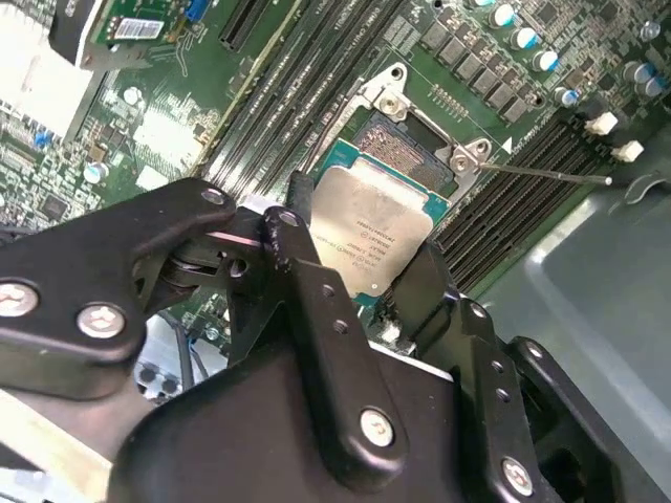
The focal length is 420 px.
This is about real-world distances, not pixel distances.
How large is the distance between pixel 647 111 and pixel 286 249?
0.674ft

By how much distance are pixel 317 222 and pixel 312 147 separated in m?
0.078

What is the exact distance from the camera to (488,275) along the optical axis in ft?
0.786

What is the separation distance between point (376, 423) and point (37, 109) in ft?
0.708

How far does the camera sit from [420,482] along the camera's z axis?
2.57 inches

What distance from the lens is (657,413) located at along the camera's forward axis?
138mm

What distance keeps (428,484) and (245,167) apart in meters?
0.175

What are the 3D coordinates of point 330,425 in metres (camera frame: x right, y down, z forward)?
(0.000, 0.026, 0.060)

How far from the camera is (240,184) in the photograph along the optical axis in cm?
21.4

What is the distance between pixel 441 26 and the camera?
0.177 metres

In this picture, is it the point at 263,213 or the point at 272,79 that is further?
the point at 272,79

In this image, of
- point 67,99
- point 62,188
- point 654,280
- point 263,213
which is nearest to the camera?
point 263,213

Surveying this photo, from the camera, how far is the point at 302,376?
0.235ft

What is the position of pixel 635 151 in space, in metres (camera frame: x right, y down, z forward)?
(0.140, -0.046, 0.190)

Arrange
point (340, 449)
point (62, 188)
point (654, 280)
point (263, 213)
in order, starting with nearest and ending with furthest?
point (340, 449) → point (263, 213) → point (654, 280) → point (62, 188)

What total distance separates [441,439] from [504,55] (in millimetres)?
177

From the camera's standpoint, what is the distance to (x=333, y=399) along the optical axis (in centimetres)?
6.3

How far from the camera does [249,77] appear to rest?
0.192 m

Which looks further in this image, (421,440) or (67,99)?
(67,99)

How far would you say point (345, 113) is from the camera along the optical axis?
199mm

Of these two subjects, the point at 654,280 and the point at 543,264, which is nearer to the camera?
the point at 654,280

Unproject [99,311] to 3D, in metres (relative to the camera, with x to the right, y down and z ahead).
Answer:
(-0.035, 0.009, 0.061)

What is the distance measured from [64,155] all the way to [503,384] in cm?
22.5
